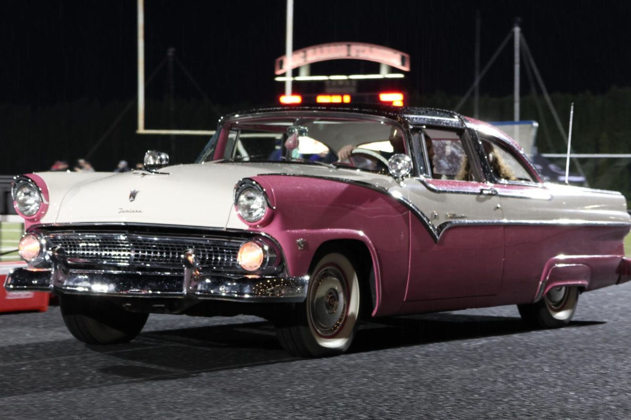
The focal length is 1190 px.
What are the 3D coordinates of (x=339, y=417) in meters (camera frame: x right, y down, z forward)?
(0.11, 0.92, 5.28)

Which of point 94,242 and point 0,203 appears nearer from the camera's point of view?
point 94,242

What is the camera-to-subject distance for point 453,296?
7738 millimetres

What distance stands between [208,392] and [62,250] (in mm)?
1633

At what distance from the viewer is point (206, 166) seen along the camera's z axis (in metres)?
7.40

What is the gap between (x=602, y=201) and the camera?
9.29 m

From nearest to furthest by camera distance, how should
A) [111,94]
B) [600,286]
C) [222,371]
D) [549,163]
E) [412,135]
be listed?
1. [222,371]
2. [412,135]
3. [600,286]
4. [549,163]
5. [111,94]

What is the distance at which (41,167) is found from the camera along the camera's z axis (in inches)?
1916

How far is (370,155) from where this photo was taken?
7719 millimetres

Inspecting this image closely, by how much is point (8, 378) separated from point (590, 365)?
3279 millimetres

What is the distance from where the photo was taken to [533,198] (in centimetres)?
852

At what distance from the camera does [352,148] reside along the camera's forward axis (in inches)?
307

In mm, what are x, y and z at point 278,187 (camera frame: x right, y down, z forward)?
(-203, -125, 6523)

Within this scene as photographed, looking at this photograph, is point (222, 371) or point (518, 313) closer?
point (222, 371)

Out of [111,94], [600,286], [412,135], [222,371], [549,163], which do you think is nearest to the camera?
[222,371]

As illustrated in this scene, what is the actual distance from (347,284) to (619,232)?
10.7 ft

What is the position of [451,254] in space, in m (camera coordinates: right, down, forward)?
(0.87, 0.29, 7.64)

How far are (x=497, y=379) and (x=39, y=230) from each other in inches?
111

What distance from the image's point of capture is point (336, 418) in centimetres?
525

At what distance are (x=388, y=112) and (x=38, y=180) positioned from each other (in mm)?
2270

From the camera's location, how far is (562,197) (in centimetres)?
881

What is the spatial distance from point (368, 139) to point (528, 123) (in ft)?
73.8

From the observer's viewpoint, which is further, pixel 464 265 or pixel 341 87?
pixel 341 87
